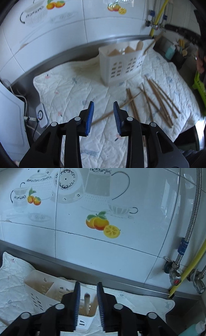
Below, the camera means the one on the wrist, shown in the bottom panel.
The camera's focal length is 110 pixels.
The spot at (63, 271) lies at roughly 37.4 centimetres from the camera.
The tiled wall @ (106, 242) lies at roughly 32.8 centimetres from the camera.
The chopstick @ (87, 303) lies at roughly 25.9 centimetres from the camera.
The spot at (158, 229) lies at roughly 28.3 centimetres from the camera.
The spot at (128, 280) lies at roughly 37.0 centimetres from the camera.
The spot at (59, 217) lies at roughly 31.6 centimetres from the camera.
